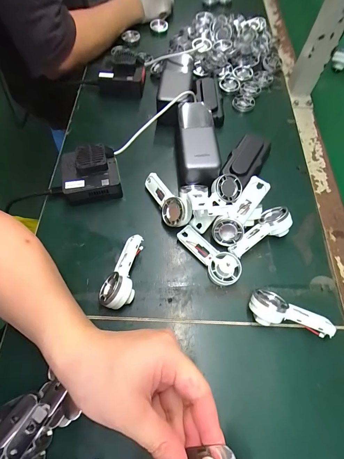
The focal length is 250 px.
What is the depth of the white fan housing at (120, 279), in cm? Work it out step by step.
Opposite edges: (142, 236), (106, 307)
Physical size ~ 9.8 cm
Size in pixels = sqrt((142 - 106)**2 + (307 - 236)**2) = 80 px
Depth = focal length * physical size / size in pixels = 250 * 9.8 / 80 = 30.6 cm
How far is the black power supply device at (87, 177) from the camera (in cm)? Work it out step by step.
Opposite edges: (60, 173), (119, 174)
Physical size ~ 8.5 cm
Size in pixels = sqrt((119 - 60)**2 + (174 - 173)**2) = 59 px
Depth = focal length * physical size / size in pixels = 250 * 8.5 / 59 = 36.0 cm
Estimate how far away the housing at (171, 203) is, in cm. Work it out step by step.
Opposite edges: (153, 172), (181, 227)
Physical size ~ 8.7 cm
Size in pixels = sqrt((181 - 153)**2 + (227 - 172)**2) = 62 px
Depth = focal length * physical size / size in pixels = 250 * 8.7 / 62 = 35.1 cm
